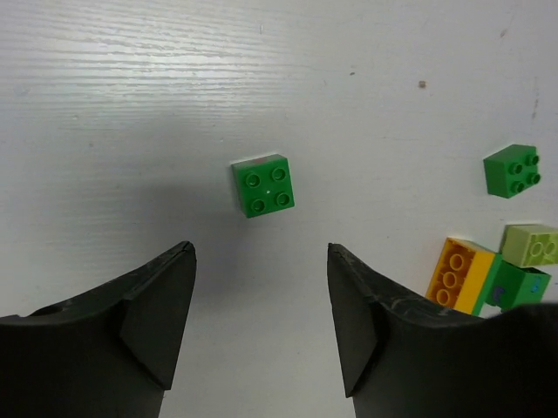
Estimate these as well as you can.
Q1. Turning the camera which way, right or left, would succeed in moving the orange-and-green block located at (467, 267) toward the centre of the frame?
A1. right

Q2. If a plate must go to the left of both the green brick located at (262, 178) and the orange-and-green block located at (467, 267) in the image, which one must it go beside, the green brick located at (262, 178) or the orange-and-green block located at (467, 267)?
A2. the green brick

